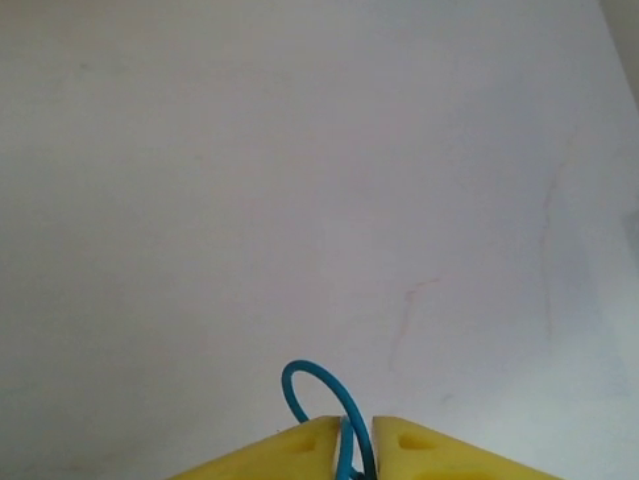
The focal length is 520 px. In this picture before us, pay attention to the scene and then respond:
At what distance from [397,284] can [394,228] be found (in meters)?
0.022

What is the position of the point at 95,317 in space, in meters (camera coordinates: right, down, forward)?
(-0.050, 0.017, 0.119)

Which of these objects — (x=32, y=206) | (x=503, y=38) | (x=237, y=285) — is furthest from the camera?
(x=503, y=38)

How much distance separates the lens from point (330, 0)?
209 mm

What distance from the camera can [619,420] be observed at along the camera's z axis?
0.275 m

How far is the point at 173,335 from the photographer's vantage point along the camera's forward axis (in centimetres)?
12.9

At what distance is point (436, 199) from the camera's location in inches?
8.61

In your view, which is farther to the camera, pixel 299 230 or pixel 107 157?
pixel 299 230

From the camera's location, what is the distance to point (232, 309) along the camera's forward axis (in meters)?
0.142

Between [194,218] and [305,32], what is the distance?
0.092 metres

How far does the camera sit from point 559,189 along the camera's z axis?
305 millimetres

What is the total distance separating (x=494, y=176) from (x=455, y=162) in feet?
0.109

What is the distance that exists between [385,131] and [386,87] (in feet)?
0.072

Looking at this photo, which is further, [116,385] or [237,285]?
[237,285]

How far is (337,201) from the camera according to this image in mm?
180

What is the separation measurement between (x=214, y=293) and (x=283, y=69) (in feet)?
0.281

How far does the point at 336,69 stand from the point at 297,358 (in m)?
0.112

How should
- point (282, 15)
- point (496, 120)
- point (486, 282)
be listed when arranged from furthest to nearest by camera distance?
point (496, 120), point (486, 282), point (282, 15)

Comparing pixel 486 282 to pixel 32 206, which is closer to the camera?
pixel 32 206

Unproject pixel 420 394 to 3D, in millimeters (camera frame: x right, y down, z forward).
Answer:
(36, 54, 179)

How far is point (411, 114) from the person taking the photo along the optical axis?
0.738 feet

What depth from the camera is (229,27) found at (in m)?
0.170

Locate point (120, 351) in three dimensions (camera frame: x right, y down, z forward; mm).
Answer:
(-45, 26, 121)
